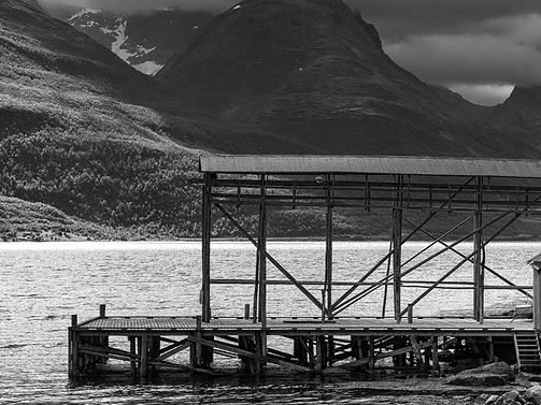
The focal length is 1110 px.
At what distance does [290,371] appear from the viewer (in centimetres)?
4745

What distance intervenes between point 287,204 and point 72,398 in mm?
12728

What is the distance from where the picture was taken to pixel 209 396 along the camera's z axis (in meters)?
40.5

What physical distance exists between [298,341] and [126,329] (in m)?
7.48

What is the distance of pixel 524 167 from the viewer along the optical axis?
165 feet

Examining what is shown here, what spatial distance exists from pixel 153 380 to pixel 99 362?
5.08 meters

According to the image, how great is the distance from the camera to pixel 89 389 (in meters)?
43.2

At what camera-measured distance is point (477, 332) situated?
45158 mm

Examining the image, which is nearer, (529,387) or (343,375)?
(529,387)

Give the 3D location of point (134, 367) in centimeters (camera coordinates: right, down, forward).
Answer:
(-561, 688, 4636)

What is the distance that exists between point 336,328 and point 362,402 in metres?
8.03

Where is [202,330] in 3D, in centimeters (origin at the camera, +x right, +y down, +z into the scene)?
(-279, 530, 4605)

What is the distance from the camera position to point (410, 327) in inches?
1818

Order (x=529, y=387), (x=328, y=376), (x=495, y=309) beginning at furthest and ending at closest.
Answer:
1. (x=495, y=309)
2. (x=328, y=376)
3. (x=529, y=387)

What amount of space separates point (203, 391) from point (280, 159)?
11179 millimetres

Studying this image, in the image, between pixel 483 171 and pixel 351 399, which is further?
pixel 483 171

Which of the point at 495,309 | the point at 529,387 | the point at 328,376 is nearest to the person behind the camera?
the point at 529,387

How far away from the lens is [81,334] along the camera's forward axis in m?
46.6

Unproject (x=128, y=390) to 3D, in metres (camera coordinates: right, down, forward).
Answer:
(-5.41, 7.21, 42.74)

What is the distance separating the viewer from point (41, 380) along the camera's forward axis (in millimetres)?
46048

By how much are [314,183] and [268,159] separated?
8.55ft

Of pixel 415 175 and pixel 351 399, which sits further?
pixel 415 175

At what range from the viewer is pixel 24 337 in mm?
66281
